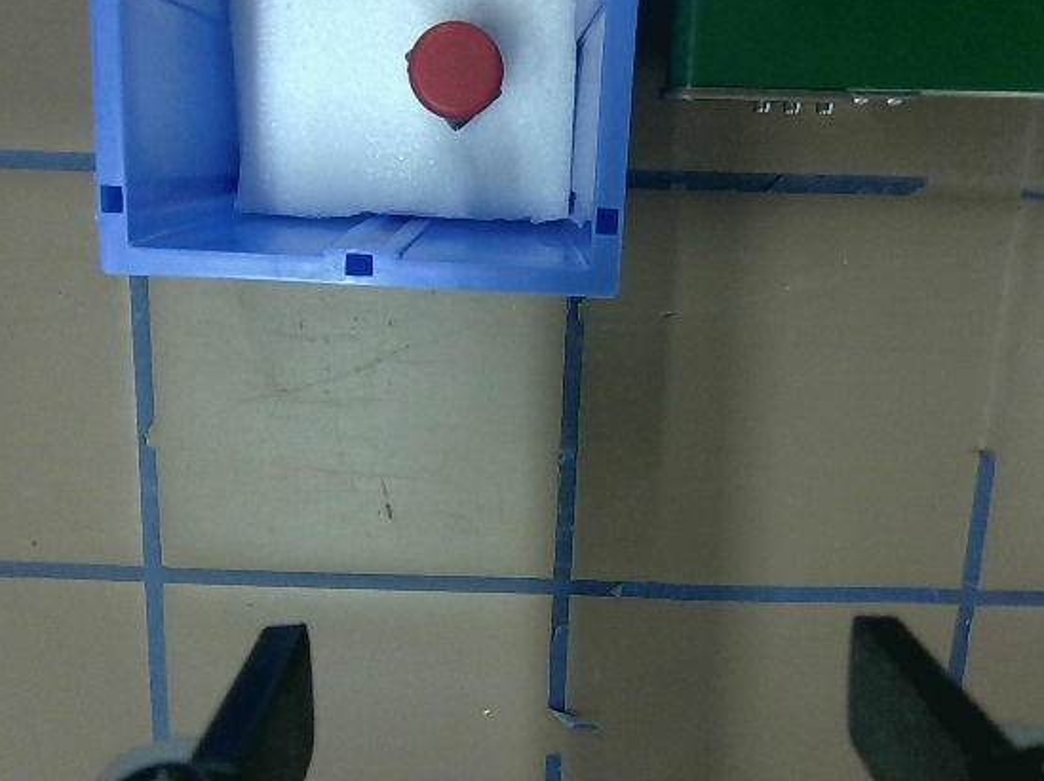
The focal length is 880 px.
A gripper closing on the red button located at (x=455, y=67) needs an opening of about 0.04 meters.
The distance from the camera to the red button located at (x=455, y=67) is 0.35 meters.
